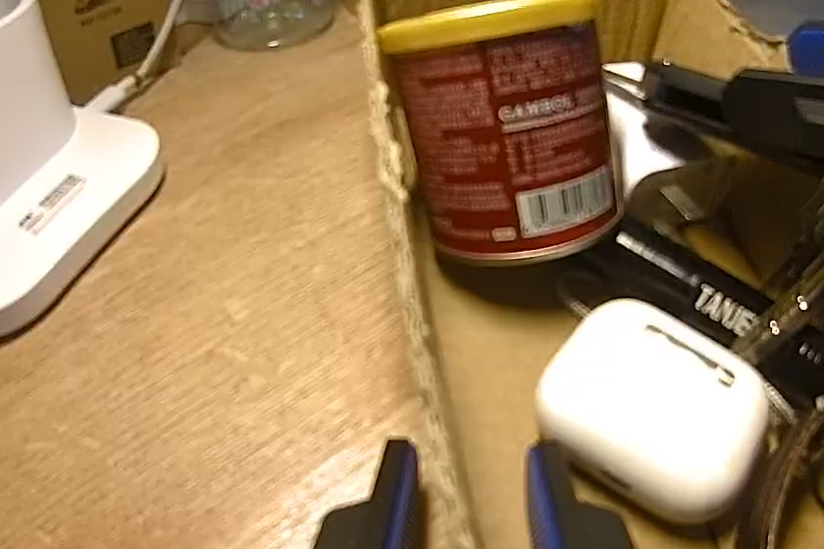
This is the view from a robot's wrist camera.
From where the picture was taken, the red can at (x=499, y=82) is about 12.4 cm away.
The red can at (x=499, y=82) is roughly 4.8 cm across.
